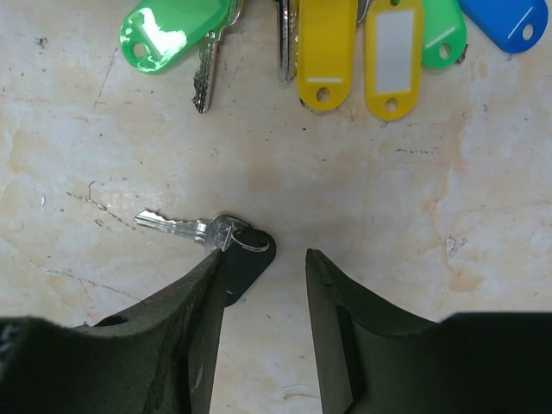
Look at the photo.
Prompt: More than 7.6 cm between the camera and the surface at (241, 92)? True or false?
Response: True

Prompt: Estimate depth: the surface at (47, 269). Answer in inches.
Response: 6.2 in

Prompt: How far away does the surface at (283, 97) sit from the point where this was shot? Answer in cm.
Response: 14.1 cm

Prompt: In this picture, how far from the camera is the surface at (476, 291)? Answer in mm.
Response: 187 mm

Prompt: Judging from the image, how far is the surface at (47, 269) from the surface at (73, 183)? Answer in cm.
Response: 4.6 cm

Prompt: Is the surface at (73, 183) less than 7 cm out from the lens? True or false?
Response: False

